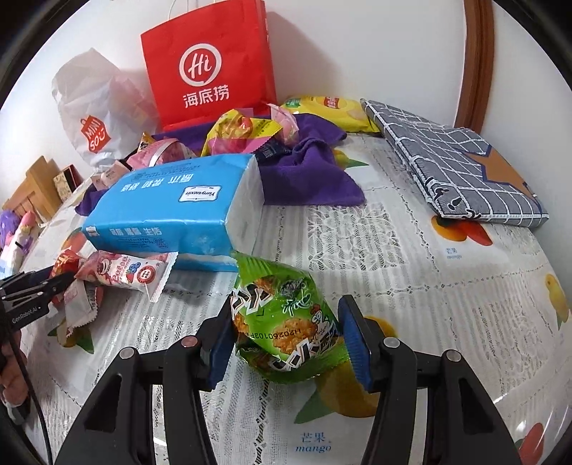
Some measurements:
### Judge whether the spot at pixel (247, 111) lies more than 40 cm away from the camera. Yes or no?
No

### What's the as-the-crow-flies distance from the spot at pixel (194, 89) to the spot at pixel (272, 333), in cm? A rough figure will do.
41 cm

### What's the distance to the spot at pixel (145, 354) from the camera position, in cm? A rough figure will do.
7 cm

